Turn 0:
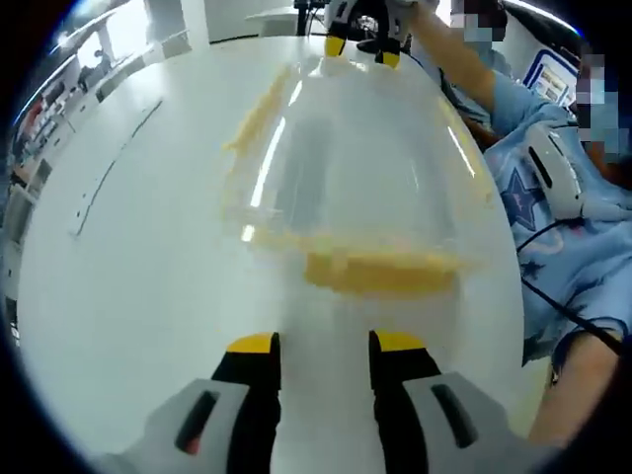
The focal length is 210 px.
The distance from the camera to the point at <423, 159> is 20.7 centimeters.
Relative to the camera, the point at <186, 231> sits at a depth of 14.9 centimeters.
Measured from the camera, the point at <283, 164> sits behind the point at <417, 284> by 3.7 centimeters.
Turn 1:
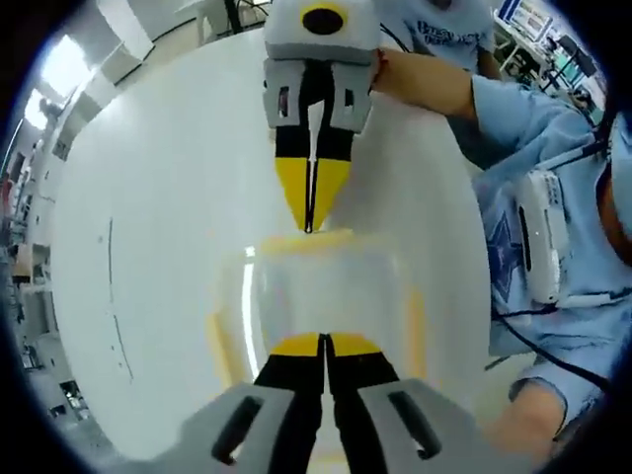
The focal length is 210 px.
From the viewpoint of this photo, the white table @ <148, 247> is 20.3 centimeters away.
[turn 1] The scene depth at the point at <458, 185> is 21.0 centimeters.
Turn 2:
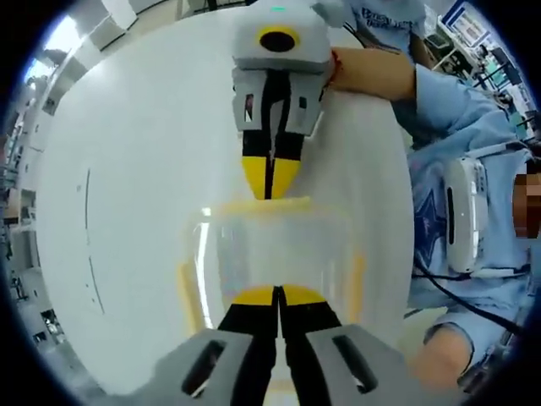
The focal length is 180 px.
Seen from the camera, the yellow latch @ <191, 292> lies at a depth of 18.9 centimeters.
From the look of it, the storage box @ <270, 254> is 19.7 centimeters from the camera.
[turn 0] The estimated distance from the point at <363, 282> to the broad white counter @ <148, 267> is 17.9 centimeters.
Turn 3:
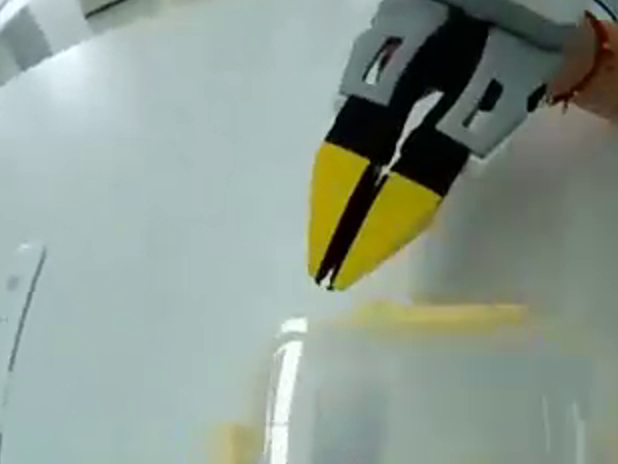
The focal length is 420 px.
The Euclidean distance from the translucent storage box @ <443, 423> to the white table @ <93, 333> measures 24.8 centimeters.
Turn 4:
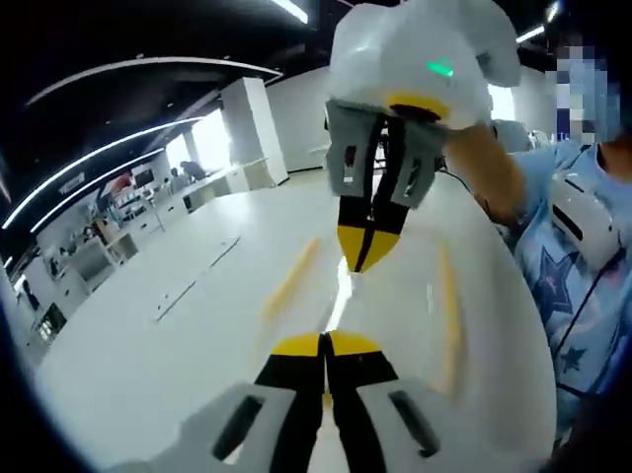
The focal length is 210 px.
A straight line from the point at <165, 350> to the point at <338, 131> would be 34.6 centimeters long.
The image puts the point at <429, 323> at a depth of 18.5 centimeters.
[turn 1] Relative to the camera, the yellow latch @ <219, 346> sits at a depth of 18.5 centimeters.
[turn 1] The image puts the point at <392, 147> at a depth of 21.7 centimeters.
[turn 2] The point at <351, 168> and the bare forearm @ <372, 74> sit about 15.4 centimeters from each other.
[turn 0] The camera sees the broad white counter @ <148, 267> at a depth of 13.1 centimeters.
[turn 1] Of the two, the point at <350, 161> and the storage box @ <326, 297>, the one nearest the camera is the point at <350, 161>.
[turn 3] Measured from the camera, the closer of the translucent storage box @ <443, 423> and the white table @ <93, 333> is the translucent storage box.
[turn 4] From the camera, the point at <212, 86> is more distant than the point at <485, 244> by 297.6 centimeters.
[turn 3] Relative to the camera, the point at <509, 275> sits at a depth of 22.0 centimeters.
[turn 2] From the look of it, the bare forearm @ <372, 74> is 18.3 centimeters from the camera.
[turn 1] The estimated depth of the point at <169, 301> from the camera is 19.2 centimeters.
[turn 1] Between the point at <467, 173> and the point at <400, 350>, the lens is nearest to the point at <400, 350>.
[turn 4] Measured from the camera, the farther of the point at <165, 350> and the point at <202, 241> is the point at <202, 241>.
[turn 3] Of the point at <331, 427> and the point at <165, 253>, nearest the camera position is the point at <331, 427>.
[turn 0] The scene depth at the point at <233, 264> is 14.2 centimeters.
